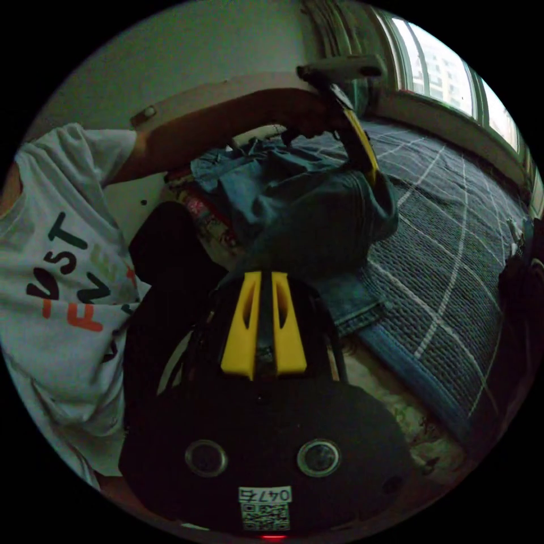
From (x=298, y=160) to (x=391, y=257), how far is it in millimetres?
463

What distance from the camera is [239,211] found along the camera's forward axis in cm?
36.1

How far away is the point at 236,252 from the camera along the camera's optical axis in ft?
1.172

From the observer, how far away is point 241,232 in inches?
13.98

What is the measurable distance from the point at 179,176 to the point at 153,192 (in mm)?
627

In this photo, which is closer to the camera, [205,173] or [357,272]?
[357,272]

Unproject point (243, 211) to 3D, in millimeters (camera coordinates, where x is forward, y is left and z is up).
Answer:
(359, 72, 154)

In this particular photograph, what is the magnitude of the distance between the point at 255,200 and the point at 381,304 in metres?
0.365

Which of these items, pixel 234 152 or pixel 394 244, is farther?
pixel 234 152

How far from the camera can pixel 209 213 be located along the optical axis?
1.527 feet

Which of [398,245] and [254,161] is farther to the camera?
[254,161]

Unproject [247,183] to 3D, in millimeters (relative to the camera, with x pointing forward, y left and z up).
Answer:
(442, 80, 285)

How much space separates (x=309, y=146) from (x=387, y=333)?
0.845 m

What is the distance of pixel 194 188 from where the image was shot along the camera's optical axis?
0.577 meters

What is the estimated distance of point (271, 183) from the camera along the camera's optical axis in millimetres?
449

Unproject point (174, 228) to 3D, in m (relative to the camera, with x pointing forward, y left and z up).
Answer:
(0.445, 0.320, 0.156)

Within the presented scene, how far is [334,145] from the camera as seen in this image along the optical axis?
0.597 metres

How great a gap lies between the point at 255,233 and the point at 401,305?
0.309 meters

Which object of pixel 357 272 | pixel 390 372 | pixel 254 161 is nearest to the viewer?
pixel 390 372

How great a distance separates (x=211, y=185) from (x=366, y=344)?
0.657 m

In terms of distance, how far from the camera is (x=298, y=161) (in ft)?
1.524

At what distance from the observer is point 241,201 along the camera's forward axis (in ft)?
1.267

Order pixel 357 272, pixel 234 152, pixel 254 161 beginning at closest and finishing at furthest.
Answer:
pixel 357 272 → pixel 254 161 → pixel 234 152
